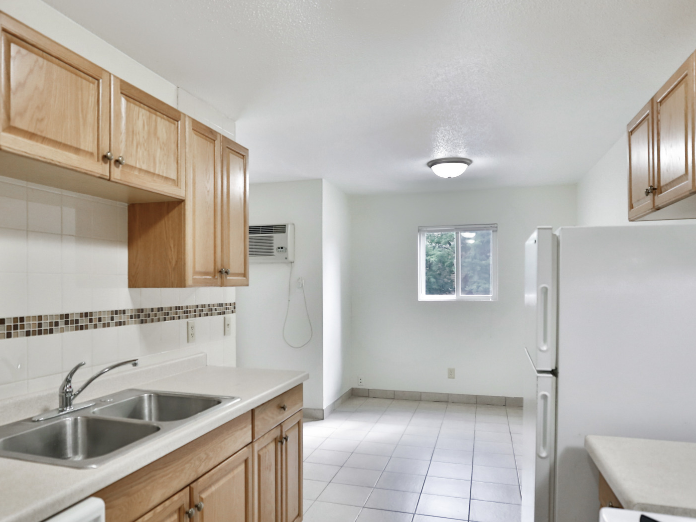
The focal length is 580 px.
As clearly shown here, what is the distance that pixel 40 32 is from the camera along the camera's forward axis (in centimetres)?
188

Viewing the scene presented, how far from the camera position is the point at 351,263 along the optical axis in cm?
631

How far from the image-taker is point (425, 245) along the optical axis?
20.3 ft

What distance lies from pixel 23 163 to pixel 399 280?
4.68 meters

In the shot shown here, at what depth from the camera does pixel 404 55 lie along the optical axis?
2545mm

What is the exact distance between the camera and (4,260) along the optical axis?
1942 millimetres

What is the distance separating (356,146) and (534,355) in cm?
214

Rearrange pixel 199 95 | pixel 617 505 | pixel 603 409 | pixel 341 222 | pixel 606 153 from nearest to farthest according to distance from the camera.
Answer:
pixel 617 505 < pixel 603 409 < pixel 199 95 < pixel 606 153 < pixel 341 222

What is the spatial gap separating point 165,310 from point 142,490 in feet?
4.11

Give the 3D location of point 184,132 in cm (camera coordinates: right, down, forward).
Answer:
(-72, -56, 251)

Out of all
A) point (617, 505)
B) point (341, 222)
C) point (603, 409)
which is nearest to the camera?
point (617, 505)

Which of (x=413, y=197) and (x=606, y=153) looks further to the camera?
(x=413, y=197)

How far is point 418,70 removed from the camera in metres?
2.71

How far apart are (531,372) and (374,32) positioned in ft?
5.18

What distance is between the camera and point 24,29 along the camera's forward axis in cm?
169

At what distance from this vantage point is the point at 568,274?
228cm

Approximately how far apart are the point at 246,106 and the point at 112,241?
114 cm

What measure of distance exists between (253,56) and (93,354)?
4.73 feet

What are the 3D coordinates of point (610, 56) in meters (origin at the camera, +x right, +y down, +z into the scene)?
(1.12, -0.88, 2.60)

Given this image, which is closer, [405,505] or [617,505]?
[617,505]

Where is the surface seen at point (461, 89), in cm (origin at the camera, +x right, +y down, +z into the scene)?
(57, -86, 298)

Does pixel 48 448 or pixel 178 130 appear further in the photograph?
pixel 178 130

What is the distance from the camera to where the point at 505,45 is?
248 centimetres
